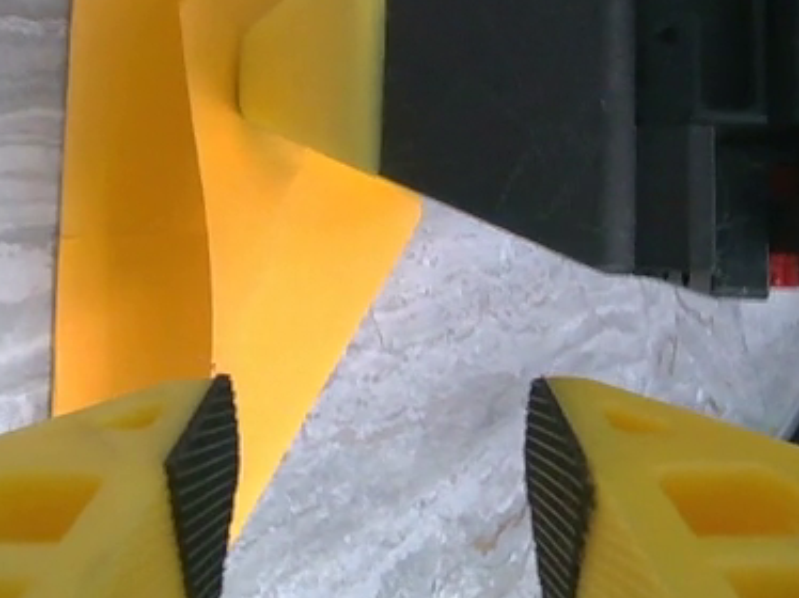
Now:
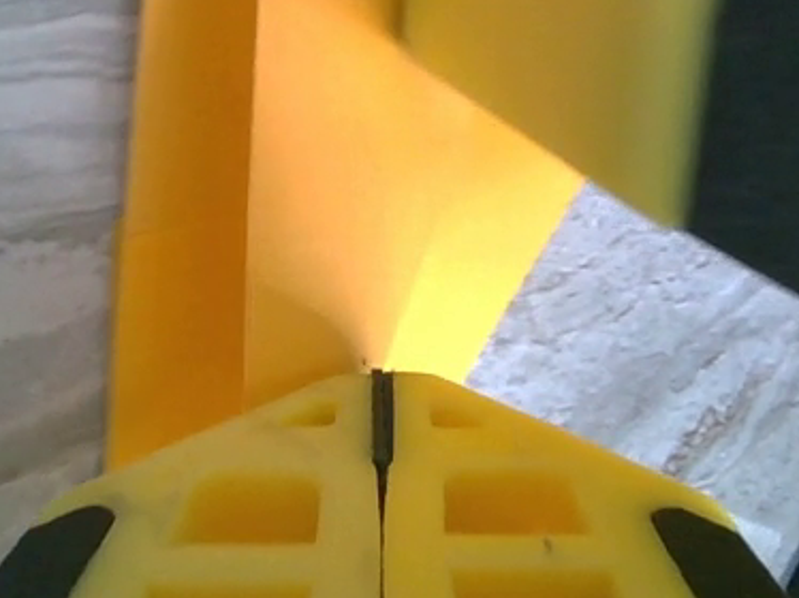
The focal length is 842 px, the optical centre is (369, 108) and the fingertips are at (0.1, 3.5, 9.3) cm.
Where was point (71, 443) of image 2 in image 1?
[31, 377]
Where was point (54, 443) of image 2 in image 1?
[20, 376]
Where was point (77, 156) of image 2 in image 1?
[32, 192]
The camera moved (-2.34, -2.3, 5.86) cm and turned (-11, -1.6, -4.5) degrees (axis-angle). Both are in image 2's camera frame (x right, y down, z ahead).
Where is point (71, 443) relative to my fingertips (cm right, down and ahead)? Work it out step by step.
In image 1: (31, 377)
Lens distortion: small
Without the rotation = (31, 377) rotated by (11, 1.6, 4.5) degrees = (57, 181)
Shift in y = 181 - 443 = -262 px
Pixels from centre = 181 - 108 = 73 px
Depth = (focal length · move down - pixels from centre · move ahead) / shift = (842 · (-2.3) - 73 · 5.86) / (-262) = (-1936.6 - 427.78) / (-262) = -2364.38 / (-262) = 9.0 cm
Right of the camera = (x - centre x) · depth / focal length = (71 - 369) · 9.0 / 842 = -3.2 cm
Down from the camera = (y - centre y) · depth / focal length = (443 - 108) · 9.0 / 842 = 3.6 cm
Offset = (right, down, depth) - fingertips = (-3.2, 3.6, 9.0) - (0.1, 3.5, 9.3) = (-3.3, 0.1, -0.3) cm
Between the fingers? maybe
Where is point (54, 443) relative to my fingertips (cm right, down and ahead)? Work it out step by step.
In image 1: (20, 376)
Lens distortion: small
Without the rotation = (20, 376) rotated by (11, 1.6, 4.5) degrees = (47, 179)
Shift in y = 179 - 443 = -264 px
Pixels from centre = 179 - 108 = 71 px
Depth = (focal length · move down - pixels from centre · move ahead) / shift = (842 · (-2.3) - 71 · 5.86) / (-264) = (-1936.6 - 416.06) / (-264) = -2352.66 / (-264) = 8.9 cm
Right of the camera = (x - centre x) · depth / focal length = (54 - 369) · 8.9 / 842 = -3.3 cm
Down from the camera = (y - centre y) · depth / focal length = (443 - 108) · 8.9 / 842 = 3.5 cm
Offset = (right, down, depth) - fingertips = (-3.3, 3.5, 8.9) - (0.1, 3.5, 9.3) = (-3.4, 0.0, -0.4) cm
Between the fingers? maybe
